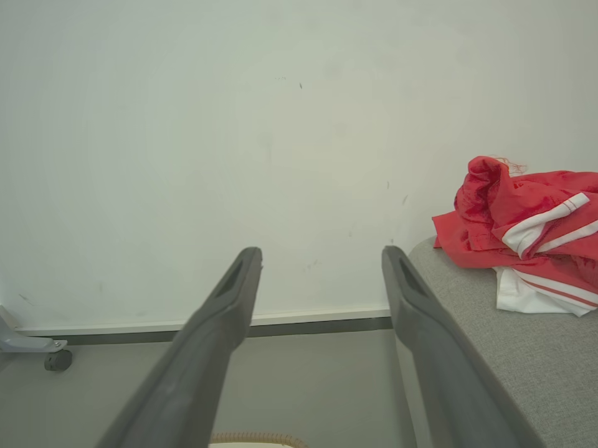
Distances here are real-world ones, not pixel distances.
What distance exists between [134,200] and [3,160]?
1.007 ft

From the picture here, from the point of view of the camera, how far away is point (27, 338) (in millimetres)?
842

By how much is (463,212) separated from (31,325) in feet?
3.81

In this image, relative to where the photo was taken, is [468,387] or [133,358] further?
[133,358]

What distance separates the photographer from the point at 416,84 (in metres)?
0.53

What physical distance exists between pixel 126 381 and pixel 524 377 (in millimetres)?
843

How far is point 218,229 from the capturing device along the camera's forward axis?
2.294 feet

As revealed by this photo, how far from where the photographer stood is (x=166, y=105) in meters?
0.62

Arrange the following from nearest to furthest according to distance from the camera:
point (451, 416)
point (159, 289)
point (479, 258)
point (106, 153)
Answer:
point (451, 416) → point (479, 258) → point (106, 153) → point (159, 289)

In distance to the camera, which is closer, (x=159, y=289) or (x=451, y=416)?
(x=451, y=416)

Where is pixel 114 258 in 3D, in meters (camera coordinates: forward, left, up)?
(0.774, 0.445, -0.086)

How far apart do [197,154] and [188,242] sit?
0.675 ft

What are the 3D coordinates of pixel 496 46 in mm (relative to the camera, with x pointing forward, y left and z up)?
(487, -329, 298)

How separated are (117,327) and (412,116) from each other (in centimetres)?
90.2

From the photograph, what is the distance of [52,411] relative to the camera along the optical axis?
0.70 meters

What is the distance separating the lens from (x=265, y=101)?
0.59 m

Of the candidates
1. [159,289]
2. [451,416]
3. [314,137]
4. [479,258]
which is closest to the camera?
[451,416]

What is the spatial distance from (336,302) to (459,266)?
15.67 inches

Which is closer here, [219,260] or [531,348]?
[531,348]

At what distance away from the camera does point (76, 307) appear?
2.804ft

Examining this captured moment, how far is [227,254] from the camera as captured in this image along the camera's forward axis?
0.72m

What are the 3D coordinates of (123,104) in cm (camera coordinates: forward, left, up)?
(63.3, 33.5, 22.9)

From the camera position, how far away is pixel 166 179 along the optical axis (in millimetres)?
676
